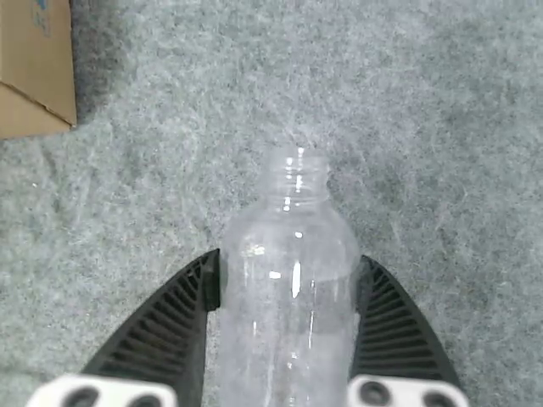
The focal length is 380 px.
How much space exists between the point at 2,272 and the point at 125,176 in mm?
71

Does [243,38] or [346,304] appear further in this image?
[243,38]

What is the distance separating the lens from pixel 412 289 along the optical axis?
0.569 ft

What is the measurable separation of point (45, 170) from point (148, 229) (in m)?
0.06

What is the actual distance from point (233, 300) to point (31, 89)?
11.1 centimetres

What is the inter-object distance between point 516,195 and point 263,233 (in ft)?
0.41

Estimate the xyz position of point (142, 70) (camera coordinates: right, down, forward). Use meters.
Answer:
(-0.067, -0.065, 0.187)

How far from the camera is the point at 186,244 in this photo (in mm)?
177

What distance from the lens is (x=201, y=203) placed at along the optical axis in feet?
0.59

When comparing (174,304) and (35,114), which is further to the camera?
(35,114)

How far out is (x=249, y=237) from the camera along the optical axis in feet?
0.44

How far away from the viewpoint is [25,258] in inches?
6.98

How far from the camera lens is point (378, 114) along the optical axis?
0.599 ft

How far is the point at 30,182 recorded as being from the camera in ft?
0.59

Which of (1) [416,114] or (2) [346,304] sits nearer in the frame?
(2) [346,304]

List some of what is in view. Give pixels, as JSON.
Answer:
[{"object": "clear bottle", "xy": [293, 246]}]

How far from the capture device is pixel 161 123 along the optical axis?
0.18 meters

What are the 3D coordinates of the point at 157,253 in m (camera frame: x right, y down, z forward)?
(-0.057, 0.023, 0.177)
